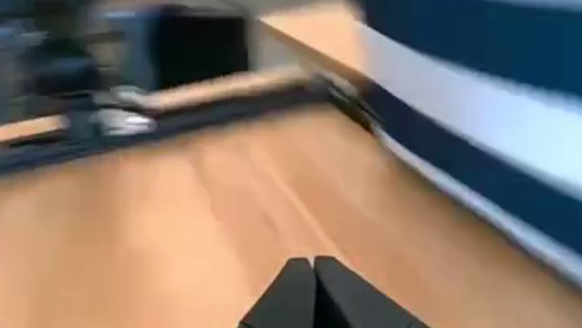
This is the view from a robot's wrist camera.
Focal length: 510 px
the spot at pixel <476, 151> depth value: 45 cm
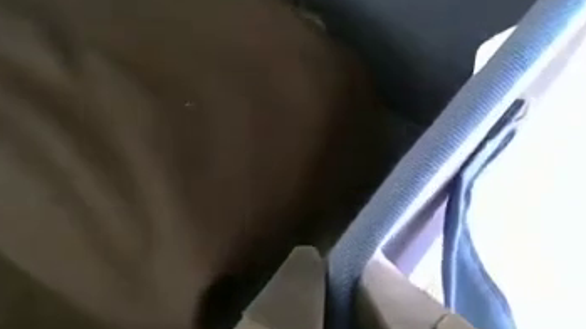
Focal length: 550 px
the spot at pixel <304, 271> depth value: 9 cm
